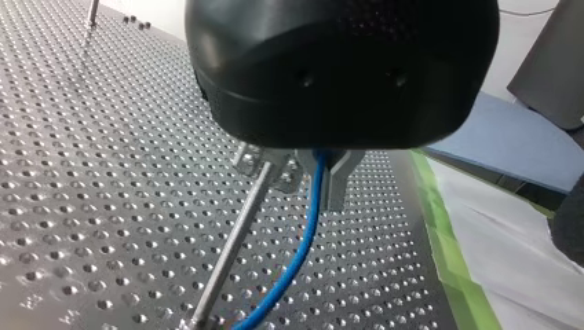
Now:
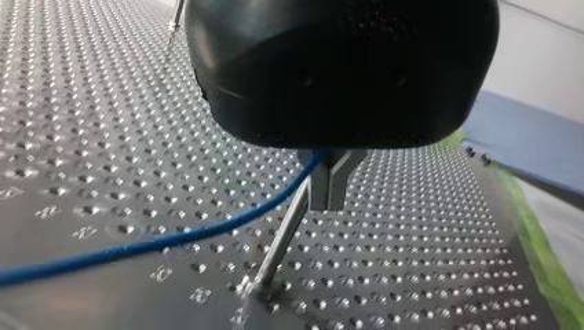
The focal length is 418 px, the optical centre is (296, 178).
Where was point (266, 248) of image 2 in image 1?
[200, 285]
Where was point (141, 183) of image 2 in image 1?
[76, 235]
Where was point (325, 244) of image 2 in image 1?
[255, 268]
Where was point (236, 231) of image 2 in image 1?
[171, 272]
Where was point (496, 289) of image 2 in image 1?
[401, 284]
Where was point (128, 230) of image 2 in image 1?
[70, 291]
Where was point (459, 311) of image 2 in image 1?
[368, 313]
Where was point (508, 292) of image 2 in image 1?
[411, 285]
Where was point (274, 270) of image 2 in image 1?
[208, 313]
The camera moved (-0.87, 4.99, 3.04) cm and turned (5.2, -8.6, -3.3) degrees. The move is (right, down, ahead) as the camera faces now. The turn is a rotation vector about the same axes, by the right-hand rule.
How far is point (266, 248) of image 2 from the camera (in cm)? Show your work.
In image 1: (200, 285)
Lens distortion: small
Without the rotation = (200, 285) rotated by (-5.2, 8.6, 3.3) degrees = (256, 319)
Disparity in y = 319 − 248 = 71 px
Pixels from centre = 319 − 178 = 141 px
Depth = (focal length × move down − pixels from centre × move ahead) ÷ disparity = (418 × 4.99 − 141 × 3.04) ÷ 71 = (2085.82 − 428.64) ÷ 71 = 1657.18 ÷ 71 = 23.3 cm
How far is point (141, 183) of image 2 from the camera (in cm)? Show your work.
In image 1: (76, 235)
Lens distortion: small
Without the rotation = (76, 235) rotated by (-5.2, 8.6, 3.3) degrees = (144, 259)
Disparity in y = 259 − 183 = 76 px
Pixels from centre = 259 − 178 = 81 px
Depth = (focal length × move down − pixels from centre × move ahead) ÷ disparity = (418 × 4.99 − 81 × 3.04) ÷ 76 = (2085.82 − 246.24) ÷ 76 = 1839.58 ÷ 76 = 24.2 cm
